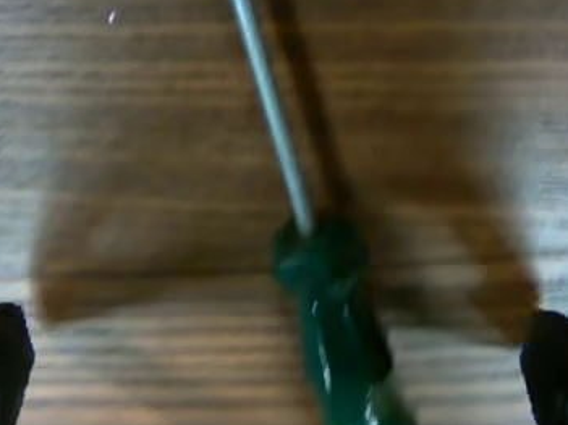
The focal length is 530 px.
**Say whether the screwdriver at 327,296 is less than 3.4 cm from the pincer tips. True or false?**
True

